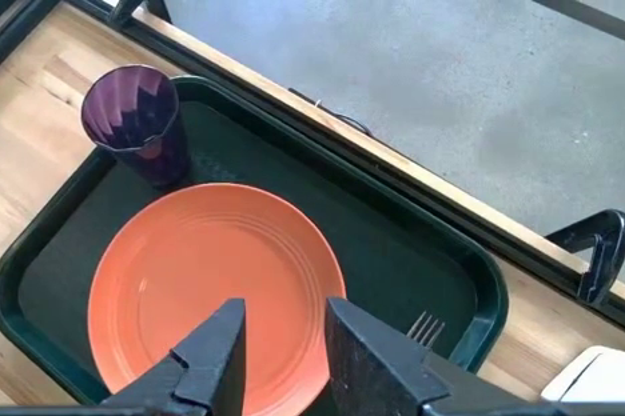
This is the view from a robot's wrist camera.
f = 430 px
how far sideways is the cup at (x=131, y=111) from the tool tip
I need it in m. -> left by 0.129 metres
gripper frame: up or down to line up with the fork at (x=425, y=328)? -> down
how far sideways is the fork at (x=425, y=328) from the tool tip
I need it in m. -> right by 0.163 metres
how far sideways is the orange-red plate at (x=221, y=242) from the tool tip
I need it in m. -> left by 0.040 metres
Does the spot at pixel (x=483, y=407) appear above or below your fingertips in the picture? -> below
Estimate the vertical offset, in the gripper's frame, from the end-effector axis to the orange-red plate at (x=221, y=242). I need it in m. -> down by 0.106 metres
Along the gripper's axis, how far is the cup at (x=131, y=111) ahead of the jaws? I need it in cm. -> 35.8 centimetres
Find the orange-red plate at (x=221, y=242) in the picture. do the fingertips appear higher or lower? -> lower
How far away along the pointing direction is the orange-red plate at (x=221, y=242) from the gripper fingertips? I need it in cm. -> 33.4 centimetres
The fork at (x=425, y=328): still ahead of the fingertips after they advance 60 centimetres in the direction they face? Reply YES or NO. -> NO
